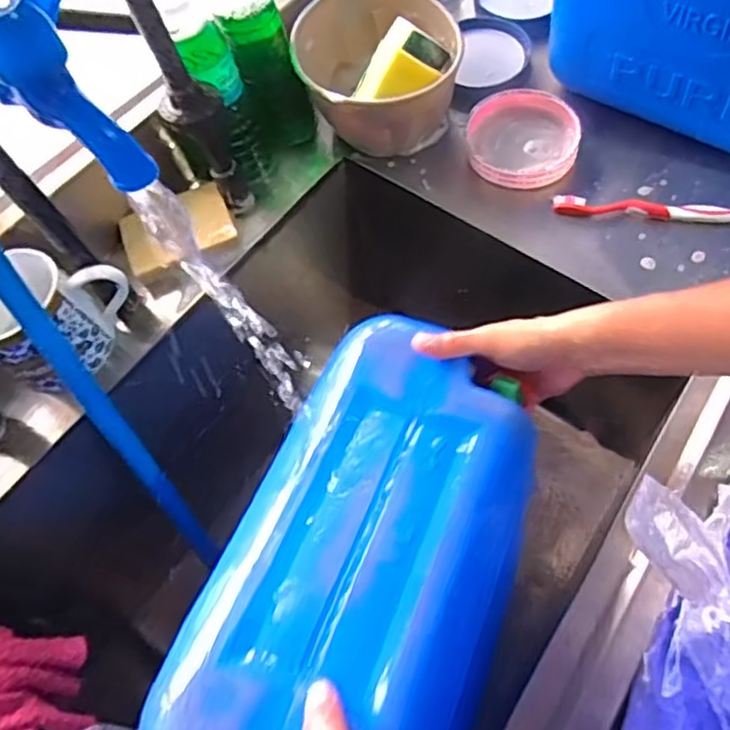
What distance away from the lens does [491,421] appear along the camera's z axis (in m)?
0.47

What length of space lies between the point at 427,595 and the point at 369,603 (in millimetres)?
35

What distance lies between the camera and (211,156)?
0.65 metres

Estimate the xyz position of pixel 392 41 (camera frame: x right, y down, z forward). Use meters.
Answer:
(0.028, -0.313, 0.606)

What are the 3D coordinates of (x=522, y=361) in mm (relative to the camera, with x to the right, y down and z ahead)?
(119, -5, 488)

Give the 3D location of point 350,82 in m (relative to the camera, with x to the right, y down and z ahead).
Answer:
(-0.015, -0.321, 0.724)

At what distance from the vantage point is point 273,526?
1.510 feet

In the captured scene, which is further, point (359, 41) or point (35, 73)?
point (359, 41)

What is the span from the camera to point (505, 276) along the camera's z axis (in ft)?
2.89

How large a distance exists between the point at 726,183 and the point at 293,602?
55.7 centimetres

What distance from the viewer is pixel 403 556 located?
0.44 meters

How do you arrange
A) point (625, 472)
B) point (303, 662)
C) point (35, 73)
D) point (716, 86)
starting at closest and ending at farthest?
point (35, 73), point (303, 662), point (716, 86), point (625, 472)

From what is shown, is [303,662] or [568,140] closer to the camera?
[303,662]

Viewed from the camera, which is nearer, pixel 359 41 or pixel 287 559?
pixel 287 559

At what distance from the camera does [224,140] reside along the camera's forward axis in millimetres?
654

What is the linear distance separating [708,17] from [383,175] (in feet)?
1.14

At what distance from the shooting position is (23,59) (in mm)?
269

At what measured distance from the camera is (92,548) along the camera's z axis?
34.91 inches

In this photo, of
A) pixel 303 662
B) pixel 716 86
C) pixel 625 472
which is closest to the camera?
pixel 303 662

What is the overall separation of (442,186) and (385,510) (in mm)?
364

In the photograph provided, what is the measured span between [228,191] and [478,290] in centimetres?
39.8

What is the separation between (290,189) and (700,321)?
0.47 metres

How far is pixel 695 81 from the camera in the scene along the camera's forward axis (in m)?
0.56
